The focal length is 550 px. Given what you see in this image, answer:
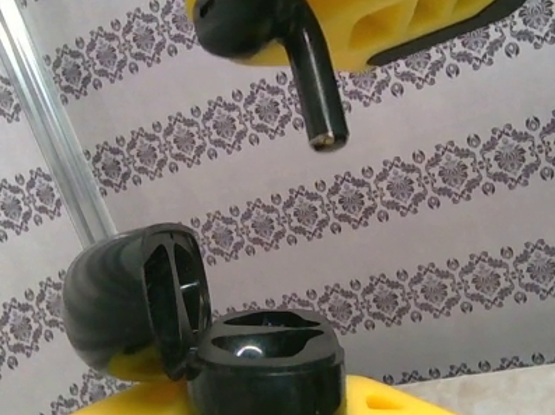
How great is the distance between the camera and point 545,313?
24.35 inches

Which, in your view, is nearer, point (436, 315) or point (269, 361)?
point (269, 361)

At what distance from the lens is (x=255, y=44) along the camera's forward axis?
8.0cm

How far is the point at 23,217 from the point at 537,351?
63.6 cm

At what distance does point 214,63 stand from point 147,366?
617 mm

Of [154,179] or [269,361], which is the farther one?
[154,179]

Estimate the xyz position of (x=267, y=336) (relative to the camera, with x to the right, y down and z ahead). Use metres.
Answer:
(-0.001, 0.017, 0.075)

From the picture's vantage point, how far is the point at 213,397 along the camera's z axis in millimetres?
63

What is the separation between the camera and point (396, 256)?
2.145 feet

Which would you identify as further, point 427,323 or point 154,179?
point 154,179

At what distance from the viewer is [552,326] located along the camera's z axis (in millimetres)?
621

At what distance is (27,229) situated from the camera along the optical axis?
26.66 inches

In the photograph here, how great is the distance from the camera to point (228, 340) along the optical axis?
0.074 m

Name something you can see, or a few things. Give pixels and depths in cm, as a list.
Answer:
- case lid (129, 299): 6.4 cm
- black earbud (249, 17): 7.7 cm
- open black charging case (264, 404): 6.0 cm

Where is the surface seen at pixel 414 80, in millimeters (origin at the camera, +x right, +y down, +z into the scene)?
(146, -136, 589)

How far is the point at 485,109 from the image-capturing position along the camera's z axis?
57.6 centimetres

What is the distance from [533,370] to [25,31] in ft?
2.388

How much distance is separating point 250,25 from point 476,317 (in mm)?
634
